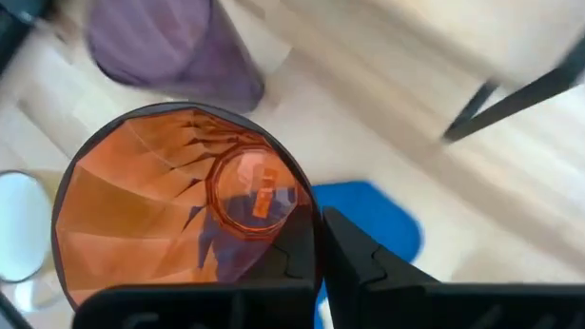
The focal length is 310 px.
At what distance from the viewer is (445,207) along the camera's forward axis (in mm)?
294

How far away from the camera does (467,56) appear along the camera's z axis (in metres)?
0.295

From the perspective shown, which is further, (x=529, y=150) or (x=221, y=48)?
(x=529, y=150)

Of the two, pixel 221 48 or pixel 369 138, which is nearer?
pixel 221 48

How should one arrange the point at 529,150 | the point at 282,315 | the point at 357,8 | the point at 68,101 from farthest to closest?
the point at 68,101, the point at 357,8, the point at 529,150, the point at 282,315

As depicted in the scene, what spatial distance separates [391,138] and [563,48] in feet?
0.565

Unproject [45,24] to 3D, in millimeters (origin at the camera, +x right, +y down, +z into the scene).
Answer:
(-322, -183, 395)

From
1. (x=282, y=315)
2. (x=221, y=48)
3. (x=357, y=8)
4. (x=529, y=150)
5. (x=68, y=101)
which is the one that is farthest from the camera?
(x=68, y=101)

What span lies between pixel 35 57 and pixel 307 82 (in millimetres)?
362

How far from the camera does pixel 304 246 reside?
73 millimetres

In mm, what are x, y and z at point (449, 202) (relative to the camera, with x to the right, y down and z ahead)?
(151, 36, 293)

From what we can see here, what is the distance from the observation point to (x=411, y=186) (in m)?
0.301

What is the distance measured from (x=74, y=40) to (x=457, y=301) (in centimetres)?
49.1

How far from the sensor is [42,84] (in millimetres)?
392

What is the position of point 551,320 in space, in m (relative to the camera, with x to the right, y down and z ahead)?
(0.029, 0.018, 0.035)

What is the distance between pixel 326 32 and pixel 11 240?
34.3 centimetres

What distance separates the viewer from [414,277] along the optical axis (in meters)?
0.059

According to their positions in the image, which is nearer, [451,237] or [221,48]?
[221,48]

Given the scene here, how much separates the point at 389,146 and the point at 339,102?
0.069 meters

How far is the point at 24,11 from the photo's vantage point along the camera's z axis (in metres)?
0.372

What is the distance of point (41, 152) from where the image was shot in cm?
38.8

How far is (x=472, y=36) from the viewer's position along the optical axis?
295 millimetres

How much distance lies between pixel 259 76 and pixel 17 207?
0.799ft
